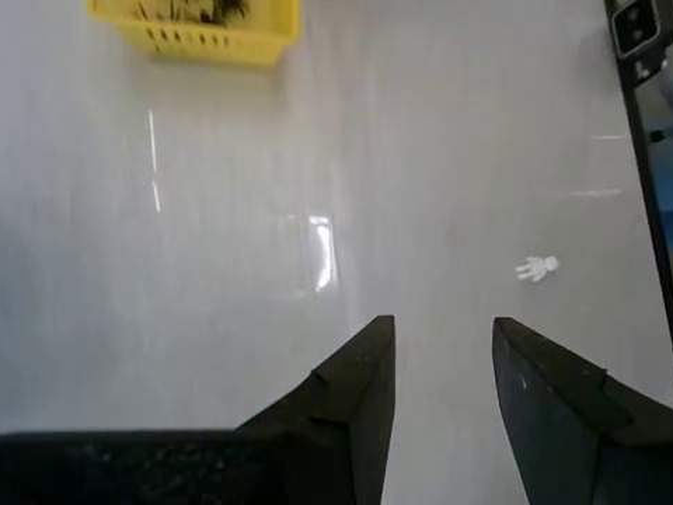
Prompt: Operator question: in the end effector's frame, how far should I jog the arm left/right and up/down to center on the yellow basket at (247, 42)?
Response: 107 millimeters left; 85 millimeters up

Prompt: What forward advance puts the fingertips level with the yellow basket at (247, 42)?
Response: 208 millimeters

